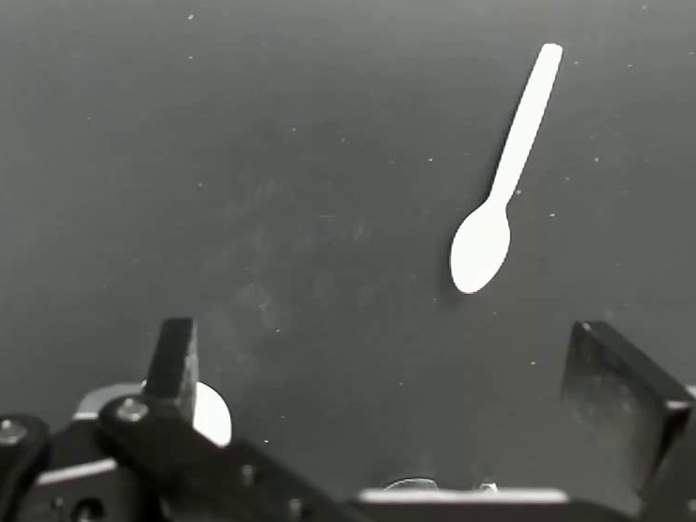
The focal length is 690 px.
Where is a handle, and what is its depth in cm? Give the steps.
Location: (521, 134)
Endpoints: (496, 204), (554, 44)
Size in the image = √((554 − 496)² + (204 − 44)²) = 170 px
Actual size ≈ 9.3 cm
Distance = focal length × actual size / size in the image = 690 × 9.3 / 170 = 37.7 cm
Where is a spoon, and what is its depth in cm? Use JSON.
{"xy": [484, 235], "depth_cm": 41.6}
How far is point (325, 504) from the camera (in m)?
0.087
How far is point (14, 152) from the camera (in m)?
0.419
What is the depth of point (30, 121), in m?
0.411
